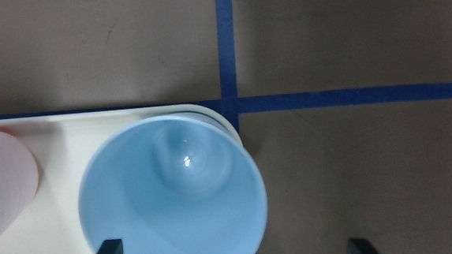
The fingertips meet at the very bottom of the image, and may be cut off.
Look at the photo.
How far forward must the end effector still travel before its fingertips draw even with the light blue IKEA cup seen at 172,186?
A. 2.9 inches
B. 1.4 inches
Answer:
A. 2.9 inches
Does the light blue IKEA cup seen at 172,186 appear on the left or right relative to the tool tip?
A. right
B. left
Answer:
B. left
